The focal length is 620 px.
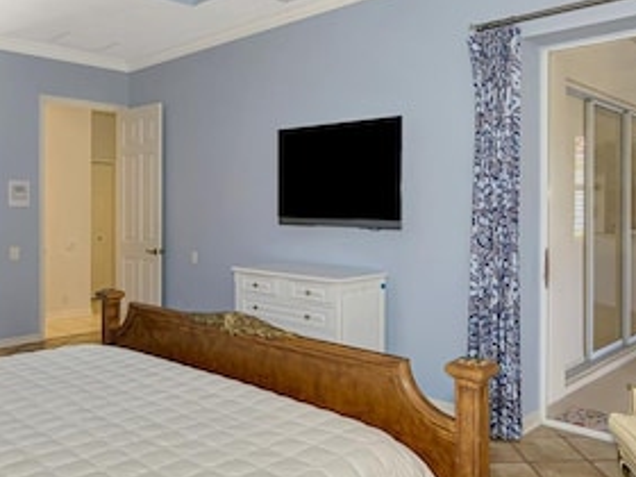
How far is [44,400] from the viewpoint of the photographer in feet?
6.69

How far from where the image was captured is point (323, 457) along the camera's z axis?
1.55m

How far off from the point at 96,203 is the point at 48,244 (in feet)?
3.05

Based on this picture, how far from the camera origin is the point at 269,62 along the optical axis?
4.86 meters

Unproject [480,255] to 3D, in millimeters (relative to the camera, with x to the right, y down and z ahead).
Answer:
(933, 92, 3506)

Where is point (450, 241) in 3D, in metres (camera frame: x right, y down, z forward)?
(0.82, 0.02, 3.76)

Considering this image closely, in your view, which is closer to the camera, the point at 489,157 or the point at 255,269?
the point at 489,157

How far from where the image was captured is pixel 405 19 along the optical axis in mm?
3931

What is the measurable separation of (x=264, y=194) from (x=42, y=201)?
2480 millimetres

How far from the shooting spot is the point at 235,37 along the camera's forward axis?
5.13 m

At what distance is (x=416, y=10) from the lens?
152 inches

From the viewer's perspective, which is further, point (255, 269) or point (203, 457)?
point (255, 269)

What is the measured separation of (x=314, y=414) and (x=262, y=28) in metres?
3.75

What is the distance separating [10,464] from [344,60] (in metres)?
3.42

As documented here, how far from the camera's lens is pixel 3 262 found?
19.1 ft

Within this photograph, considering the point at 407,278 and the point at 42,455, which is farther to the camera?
the point at 407,278

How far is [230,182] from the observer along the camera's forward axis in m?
5.26

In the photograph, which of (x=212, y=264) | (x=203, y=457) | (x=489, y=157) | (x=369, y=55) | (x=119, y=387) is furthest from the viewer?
(x=212, y=264)

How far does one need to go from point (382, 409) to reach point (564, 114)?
2.81 m

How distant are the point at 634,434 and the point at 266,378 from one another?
1417 mm

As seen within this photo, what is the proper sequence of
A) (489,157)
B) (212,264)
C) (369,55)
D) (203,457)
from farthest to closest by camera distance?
(212,264), (369,55), (489,157), (203,457)

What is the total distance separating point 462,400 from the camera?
5.35 feet

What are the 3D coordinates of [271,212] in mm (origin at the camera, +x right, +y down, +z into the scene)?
(-355, -214, 4894)
